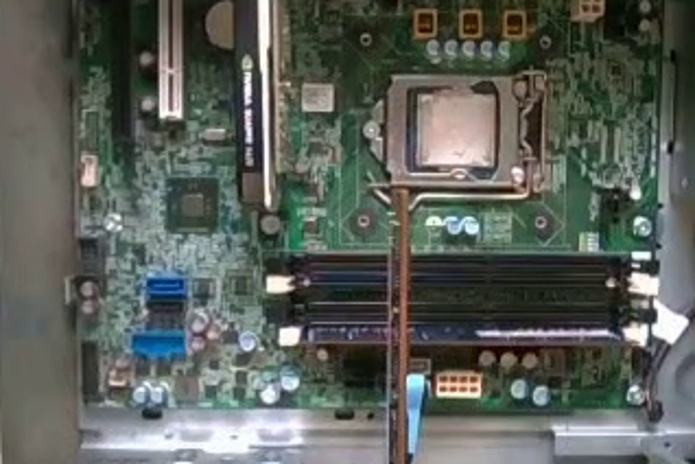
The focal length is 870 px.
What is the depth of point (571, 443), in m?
0.38
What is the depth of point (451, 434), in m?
0.39
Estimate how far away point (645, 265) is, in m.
0.35
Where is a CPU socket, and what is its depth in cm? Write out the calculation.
Pixel: (453, 132)
Endpoints: (381, 134), (545, 134)
Span in the image = 545 − 381 = 164 px
Actual span ≈ 6.9 cm
Depth = focal length × actual span ÷ span in the image = 870 × 6.9 ÷ 164 = 36.6 cm
